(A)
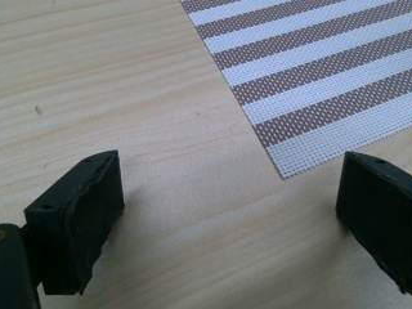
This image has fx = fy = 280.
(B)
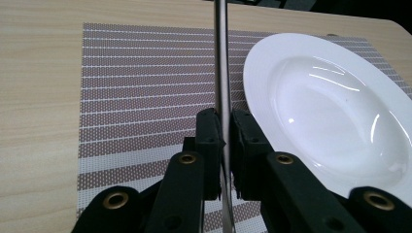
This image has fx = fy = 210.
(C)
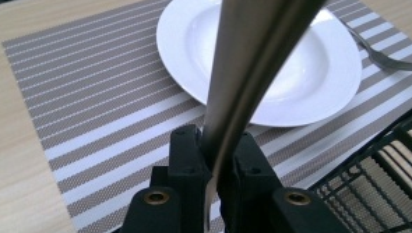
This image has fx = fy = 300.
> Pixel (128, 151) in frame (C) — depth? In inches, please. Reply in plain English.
Pixel (128, 151) in frame (C) has a depth from the camera of 10.5 inches.
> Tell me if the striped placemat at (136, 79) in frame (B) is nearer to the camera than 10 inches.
Yes.
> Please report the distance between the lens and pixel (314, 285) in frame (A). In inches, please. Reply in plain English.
The range from the camera to pixel (314, 285) in frame (A) is 3.6 inches.
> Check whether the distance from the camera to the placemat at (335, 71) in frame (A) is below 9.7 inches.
Yes.
